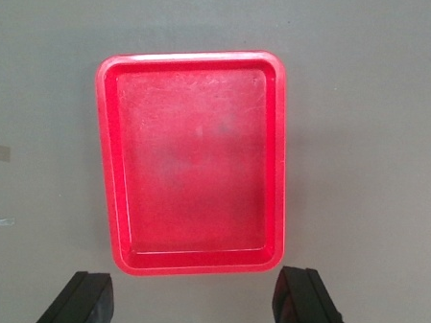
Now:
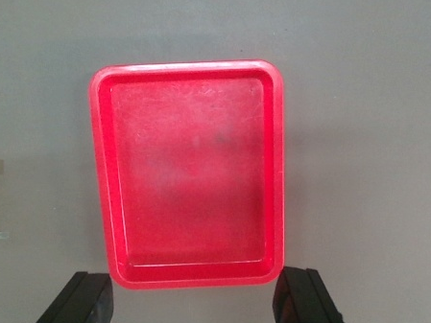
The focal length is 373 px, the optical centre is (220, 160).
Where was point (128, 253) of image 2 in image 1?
[131, 240]
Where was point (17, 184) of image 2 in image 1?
[23, 171]
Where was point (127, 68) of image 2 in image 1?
[133, 58]
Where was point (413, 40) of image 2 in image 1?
[412, 34]
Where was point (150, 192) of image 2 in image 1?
[153, 180]
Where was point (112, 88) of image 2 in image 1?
[118, 77]
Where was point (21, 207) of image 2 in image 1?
[27, 194]
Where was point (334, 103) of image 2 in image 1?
[335, 94]
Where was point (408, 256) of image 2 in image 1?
[405, 246]
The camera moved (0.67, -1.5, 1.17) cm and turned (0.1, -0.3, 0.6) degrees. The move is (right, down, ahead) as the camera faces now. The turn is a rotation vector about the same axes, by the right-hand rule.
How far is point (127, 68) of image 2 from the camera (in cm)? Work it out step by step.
Same point in image 1: (133, 58)
Lens distortion: small
Corrected for the turn = (133, 58) rotated by (-0.1, 0.3, -0.6) degrees = (134, 60)
Parallax in y = 60 - 68 = -8 px, too small to triangulate
Estimated depth ≈ 50.0 cm
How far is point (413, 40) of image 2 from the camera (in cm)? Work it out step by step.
Same point in image 1: (412, 34)
Lens distortion: small
Corrected for the turn = (412, 34) rotated by (-0.1, 0.3, -0.6) degrees = (413, 32)
Parallax in y = 32 - 40 = -8 px, too small to triangulate
Estimated depth ≈ 51.8 cm
